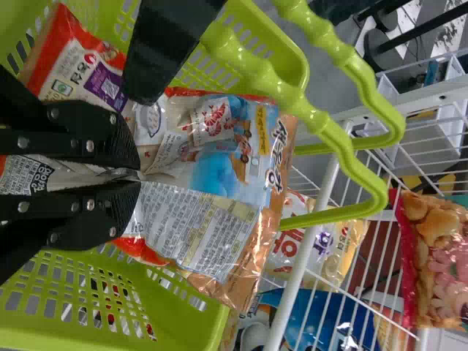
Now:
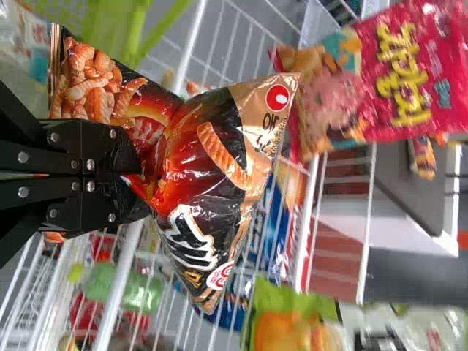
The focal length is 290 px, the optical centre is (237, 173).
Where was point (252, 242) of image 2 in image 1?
out of view
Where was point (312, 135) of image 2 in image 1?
[439, 309]
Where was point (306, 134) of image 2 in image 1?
[431, 305]
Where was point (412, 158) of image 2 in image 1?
out of view
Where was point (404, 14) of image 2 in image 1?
out of view
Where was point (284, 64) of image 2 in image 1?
[410, 216]
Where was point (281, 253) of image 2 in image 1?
out of view
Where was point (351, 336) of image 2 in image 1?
out of view
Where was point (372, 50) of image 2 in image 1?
out of view
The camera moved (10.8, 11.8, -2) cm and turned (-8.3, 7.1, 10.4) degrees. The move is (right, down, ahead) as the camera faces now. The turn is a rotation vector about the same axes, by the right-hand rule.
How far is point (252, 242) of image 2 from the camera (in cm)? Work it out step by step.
Match in image 1: out of view, so can't triangulate
Depth ≈ 43.0 cm
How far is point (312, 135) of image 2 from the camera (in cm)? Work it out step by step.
Match in image 1: (439, 309)
Lens distortion: small
Corrected for the turn = (439, 309) rotated by (8.3, -7.1, -10.4) degrees = (397, 223)
Parallax in y = 223 - 135 = 88 px
Pixels from centre = 223 - 173 = 50 px
Depth = (focal length · move down - pixels from centre · move ahead) / parallax = (290 · 11.8 - 50 · (-2)) / 88 = (3422 - (-100)) / 88 = 3522 / 88 = 40.0 cm
